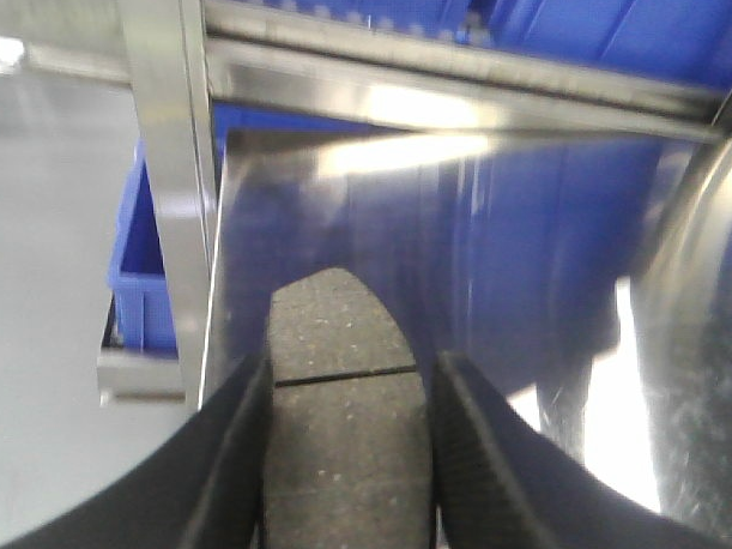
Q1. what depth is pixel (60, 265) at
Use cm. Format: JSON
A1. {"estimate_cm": 146.2}

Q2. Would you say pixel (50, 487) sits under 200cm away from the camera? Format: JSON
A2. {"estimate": true}

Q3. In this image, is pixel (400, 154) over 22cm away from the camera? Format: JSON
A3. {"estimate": true}

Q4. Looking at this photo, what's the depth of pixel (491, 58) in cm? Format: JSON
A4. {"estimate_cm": 60.1}

